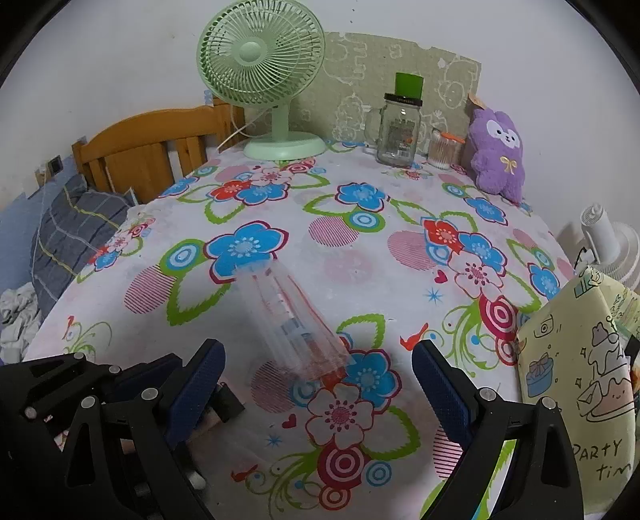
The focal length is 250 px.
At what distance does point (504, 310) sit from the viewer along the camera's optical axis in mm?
186

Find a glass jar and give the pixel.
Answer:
(400,130)

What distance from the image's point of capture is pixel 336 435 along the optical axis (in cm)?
12.1

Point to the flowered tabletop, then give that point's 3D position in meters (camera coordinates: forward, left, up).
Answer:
(352, 256), at (0.231, -0.033, 0.017)

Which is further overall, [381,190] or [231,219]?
[381,190]

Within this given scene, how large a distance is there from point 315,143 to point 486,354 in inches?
18.07

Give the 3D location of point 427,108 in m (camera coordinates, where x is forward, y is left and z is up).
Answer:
(0.426, -0.247, 0.376)

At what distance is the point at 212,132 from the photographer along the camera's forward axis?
0.528 m

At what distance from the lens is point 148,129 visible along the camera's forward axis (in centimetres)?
53.4

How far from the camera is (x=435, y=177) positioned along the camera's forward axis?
398 millimetres

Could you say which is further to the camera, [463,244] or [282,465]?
[463,244]

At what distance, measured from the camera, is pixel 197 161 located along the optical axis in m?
0.606

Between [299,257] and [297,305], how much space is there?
0.055m

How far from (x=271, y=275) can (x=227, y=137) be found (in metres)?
0.510

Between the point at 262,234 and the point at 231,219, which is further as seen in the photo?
the point at 231,219

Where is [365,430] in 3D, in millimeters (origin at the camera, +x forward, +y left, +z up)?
(123, -28, -92)

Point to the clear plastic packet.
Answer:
(294, 320)

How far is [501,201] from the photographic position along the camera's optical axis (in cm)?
36.8

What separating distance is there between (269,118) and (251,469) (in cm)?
66.2

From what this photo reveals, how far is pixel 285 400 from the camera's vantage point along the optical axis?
0.449 feet
